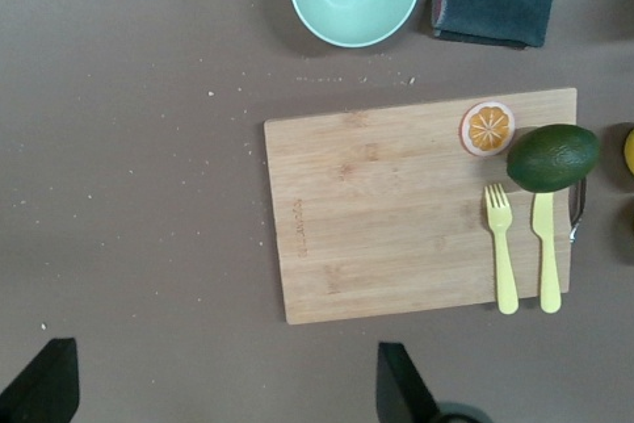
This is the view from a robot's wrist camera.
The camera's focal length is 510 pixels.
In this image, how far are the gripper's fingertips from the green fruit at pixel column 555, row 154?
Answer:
43.5 cm.
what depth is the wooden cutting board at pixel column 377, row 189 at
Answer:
54.6 cm.
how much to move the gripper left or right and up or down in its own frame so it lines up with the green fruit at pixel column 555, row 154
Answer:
Right: 29.1 cm / up: 3.6 cm.
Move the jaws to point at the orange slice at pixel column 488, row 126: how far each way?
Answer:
Right: 24.7 cm / up: 6.1 cm.
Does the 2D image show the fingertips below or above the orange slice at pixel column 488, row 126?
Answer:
Below.
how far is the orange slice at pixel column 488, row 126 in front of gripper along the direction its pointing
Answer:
37.1 cm.
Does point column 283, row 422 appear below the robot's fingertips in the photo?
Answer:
Yes.
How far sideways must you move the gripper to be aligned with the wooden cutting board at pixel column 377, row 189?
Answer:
Right: 13.4 cm.
